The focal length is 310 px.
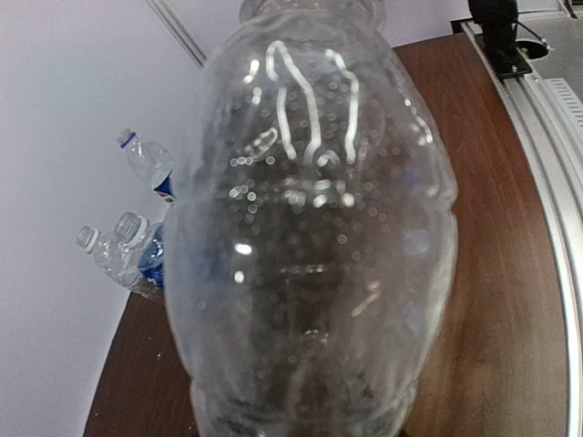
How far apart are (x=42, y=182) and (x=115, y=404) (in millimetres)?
432

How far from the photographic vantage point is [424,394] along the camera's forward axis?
0.23 metres

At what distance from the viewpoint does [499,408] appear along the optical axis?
19.3 cm

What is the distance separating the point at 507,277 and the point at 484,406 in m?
0.13

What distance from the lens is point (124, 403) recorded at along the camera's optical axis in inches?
15.71

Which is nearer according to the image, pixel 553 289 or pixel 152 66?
pixel 553 289

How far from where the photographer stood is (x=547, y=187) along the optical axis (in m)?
0.28

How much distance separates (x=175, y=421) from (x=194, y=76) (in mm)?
870

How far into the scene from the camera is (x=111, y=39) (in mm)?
562

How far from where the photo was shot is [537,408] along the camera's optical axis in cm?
17.4

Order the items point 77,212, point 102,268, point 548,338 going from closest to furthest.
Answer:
point 548,338 → point 102,268 → point 77,212

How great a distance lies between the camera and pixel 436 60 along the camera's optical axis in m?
0.52

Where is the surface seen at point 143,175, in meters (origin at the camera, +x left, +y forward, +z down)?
(0.237, 0.421, -0.080)

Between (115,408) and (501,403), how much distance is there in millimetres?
558

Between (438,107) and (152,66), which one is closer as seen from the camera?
(438,107)

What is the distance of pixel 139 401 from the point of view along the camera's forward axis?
38.6 cm

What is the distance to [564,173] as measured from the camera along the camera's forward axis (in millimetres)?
270

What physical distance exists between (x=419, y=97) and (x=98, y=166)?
0.65 m

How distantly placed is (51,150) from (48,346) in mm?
379

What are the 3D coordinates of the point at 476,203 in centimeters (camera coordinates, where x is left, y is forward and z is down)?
(-20.8, 31.8, -2.9)

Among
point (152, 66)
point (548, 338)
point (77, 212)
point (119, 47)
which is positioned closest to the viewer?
point (548, 338)

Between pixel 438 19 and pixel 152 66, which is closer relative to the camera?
pixel 438 19

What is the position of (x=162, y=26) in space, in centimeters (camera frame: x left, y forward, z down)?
(39.8, 69.9, -58.5)
